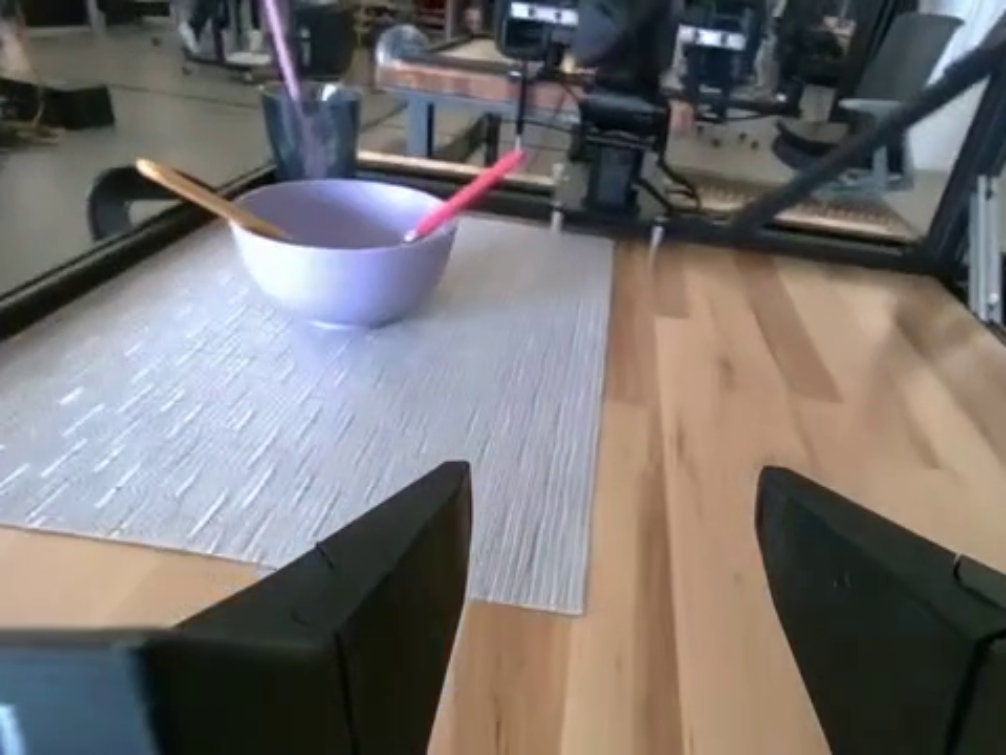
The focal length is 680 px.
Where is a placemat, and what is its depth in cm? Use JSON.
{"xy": [187, 422], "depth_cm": 36.9}
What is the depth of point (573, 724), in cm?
24.6
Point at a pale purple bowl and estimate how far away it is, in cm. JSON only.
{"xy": [348, 279], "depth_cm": 42.3}
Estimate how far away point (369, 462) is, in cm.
35.8
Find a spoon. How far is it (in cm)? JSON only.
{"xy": [214, 200], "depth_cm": 42.3}
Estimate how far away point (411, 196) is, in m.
0.525
